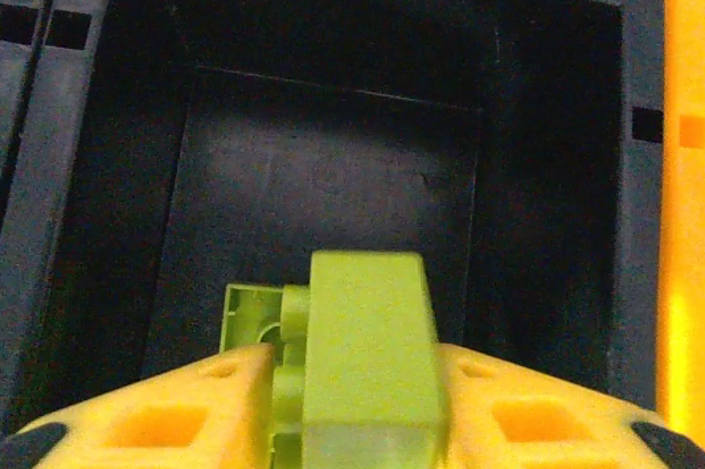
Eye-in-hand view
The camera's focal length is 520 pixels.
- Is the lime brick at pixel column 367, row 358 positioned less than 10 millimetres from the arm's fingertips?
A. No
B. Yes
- A.
